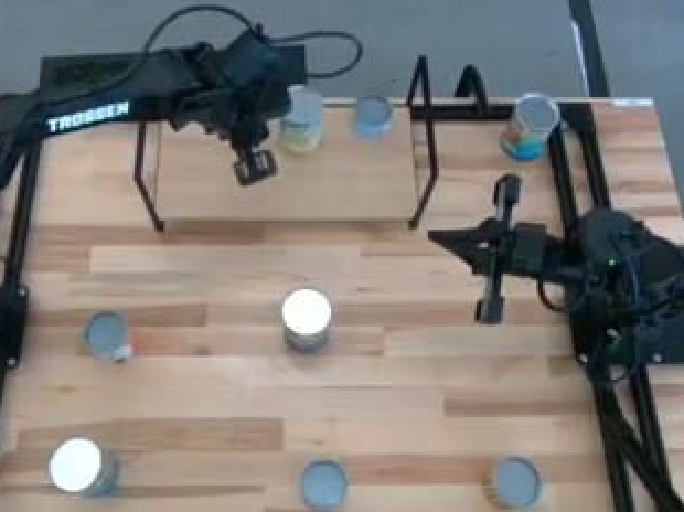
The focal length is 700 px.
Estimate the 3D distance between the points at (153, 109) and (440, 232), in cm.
37.1
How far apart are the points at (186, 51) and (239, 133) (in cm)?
15.1
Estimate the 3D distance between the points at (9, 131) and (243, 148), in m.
0.33
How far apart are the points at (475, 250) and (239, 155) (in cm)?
33.1
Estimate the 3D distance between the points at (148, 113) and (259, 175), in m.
0.20
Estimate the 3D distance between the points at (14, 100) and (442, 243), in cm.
51.0
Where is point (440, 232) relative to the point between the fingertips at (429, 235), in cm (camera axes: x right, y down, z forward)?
1.2, -0.3, -0.7
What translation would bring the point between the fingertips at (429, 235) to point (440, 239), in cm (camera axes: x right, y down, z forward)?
1.2, 0.5, -0.9
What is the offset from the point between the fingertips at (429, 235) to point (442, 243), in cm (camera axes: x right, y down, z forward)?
1.4, 1.0, -0.9
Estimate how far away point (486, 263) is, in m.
0.83
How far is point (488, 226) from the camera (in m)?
0.84
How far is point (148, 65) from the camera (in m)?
0.79
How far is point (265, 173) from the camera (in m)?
0.94
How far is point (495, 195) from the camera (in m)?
0.90
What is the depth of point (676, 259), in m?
0.82
